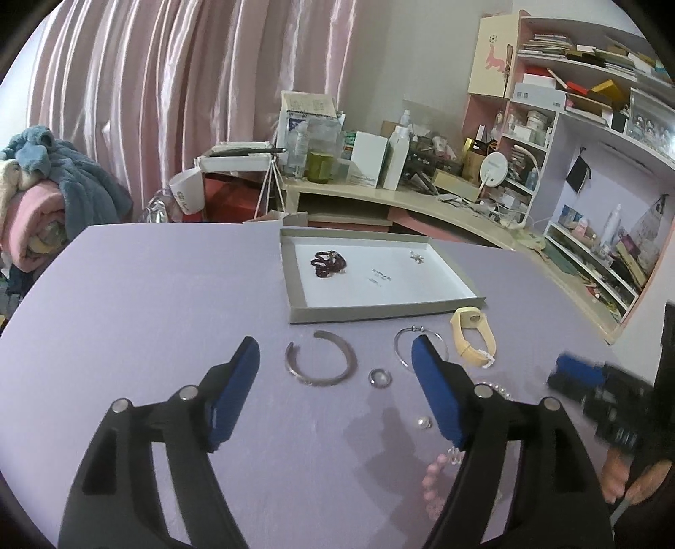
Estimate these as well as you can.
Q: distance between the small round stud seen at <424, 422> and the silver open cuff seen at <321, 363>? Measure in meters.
Best guess: 0.120 m.
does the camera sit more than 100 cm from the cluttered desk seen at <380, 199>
no
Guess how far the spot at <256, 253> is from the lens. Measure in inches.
I'd estimate 15.4 in.
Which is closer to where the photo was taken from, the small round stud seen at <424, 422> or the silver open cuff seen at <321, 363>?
The small round stud is in front.
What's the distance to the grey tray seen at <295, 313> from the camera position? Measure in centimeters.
About 27.6 cm from the camera.
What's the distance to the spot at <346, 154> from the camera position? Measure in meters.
0.827 m, roughly.
